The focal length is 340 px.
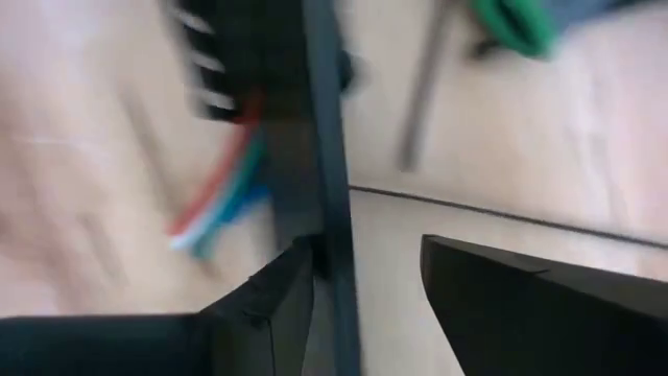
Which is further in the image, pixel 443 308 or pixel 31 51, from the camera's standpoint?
pixel 31 51

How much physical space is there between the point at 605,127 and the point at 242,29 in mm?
162

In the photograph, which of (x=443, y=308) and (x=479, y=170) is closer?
(x=443, y=308)

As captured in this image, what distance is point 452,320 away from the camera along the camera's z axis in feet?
0.283

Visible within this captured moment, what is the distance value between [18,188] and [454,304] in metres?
0.188

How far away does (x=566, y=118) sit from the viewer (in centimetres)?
15.2

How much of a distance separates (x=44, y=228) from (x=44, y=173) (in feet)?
0.083

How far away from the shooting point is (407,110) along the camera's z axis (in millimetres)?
149

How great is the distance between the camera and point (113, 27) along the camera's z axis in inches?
5.55

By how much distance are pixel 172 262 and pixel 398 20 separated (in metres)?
0.149

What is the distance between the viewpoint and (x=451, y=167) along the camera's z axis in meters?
0.154

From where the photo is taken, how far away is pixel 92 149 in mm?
149

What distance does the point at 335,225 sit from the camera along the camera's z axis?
92 millimetres

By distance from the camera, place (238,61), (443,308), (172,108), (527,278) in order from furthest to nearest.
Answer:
1. (172,108)
2. (238,61)
3. (443,308)
4. (527,278)

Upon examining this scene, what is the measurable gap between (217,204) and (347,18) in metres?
0.098

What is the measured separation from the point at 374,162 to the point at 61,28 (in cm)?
14.4

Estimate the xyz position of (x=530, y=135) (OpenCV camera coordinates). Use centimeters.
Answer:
(8.8, -2.5, 15.2)

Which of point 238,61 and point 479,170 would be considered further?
point 479,170

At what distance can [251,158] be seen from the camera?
0.484 feet

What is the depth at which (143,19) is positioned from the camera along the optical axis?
14.1 centimetres

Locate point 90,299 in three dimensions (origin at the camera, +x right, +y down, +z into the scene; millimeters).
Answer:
(-118, 52, 161)

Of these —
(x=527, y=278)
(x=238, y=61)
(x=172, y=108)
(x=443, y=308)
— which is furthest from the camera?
(x=172, y=108)

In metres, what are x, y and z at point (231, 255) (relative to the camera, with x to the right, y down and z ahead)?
(-0.049, 0.030, 0.158)
